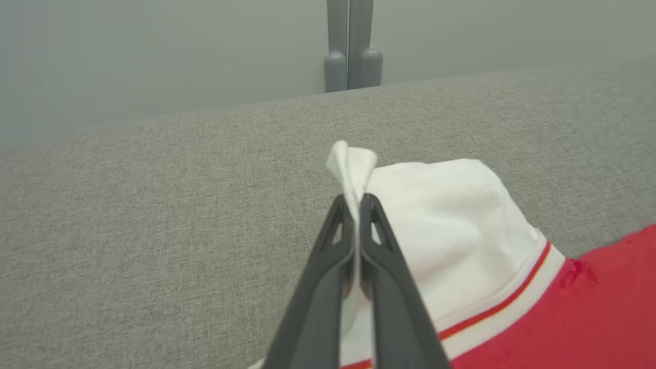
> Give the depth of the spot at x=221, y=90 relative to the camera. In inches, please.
21.7 in
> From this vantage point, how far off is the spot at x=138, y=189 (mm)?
203 mm
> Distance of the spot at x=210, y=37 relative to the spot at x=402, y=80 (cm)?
34.1 cm
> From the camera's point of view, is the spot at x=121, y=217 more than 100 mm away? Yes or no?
yes
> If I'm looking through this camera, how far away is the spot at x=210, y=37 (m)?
0.482 m
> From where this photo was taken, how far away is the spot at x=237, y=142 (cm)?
23.0 cm
